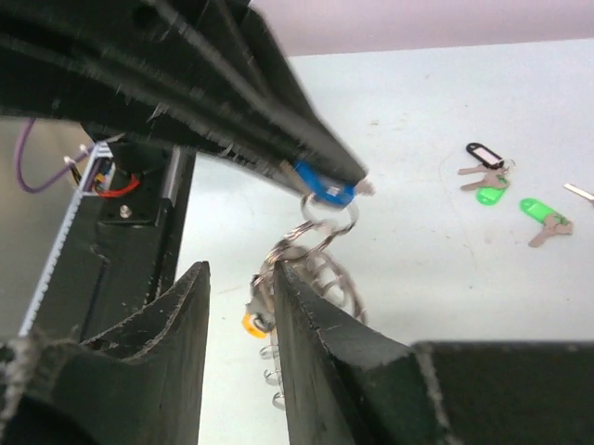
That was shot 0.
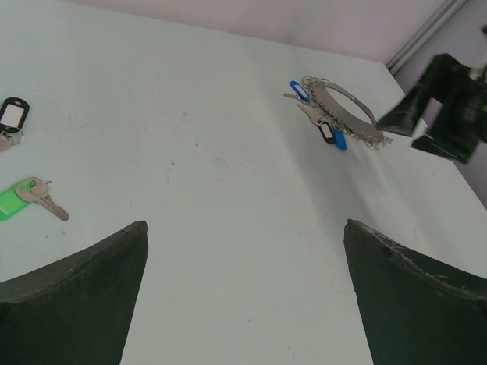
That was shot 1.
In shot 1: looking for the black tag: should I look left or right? left
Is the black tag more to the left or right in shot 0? right
